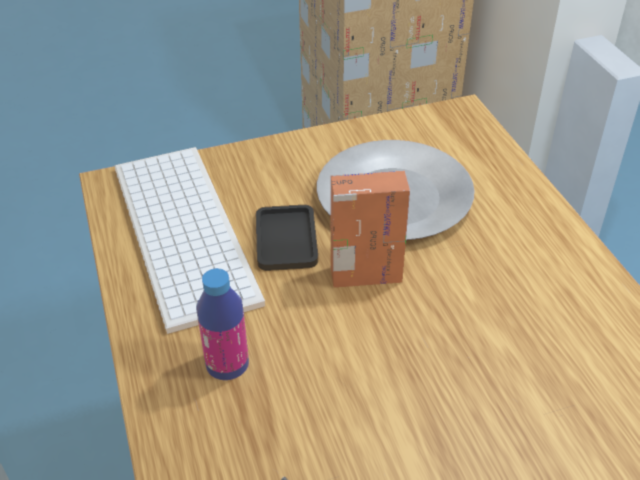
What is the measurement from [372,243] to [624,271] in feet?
1.16

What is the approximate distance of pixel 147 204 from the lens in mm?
1193

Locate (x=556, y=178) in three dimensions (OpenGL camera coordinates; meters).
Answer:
(0.625, 0.163, -2.150)

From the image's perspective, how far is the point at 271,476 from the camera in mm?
879

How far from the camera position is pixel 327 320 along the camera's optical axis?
104.2 cm

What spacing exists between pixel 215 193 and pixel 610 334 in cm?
58.5

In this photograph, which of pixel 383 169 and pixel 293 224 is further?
pixel 383 169

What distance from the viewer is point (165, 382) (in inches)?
38.30

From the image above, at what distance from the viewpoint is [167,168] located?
1251 millimetres

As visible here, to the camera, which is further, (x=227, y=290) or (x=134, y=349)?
(x=134, y=349)

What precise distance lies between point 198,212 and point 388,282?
297mm

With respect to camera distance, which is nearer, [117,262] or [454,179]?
[117,262]

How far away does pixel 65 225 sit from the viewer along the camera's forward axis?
255.3cm

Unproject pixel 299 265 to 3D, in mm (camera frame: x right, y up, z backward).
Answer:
(-28, -35, -1107)

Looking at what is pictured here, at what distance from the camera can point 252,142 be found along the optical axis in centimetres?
132.7

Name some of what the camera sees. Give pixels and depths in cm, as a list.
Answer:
- bottle [222, 327]: 91.0 cm
- keyboard [183, 234]: 114.0 cm

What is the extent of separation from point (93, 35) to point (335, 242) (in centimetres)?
274.2

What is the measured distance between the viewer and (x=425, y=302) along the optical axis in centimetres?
106.4
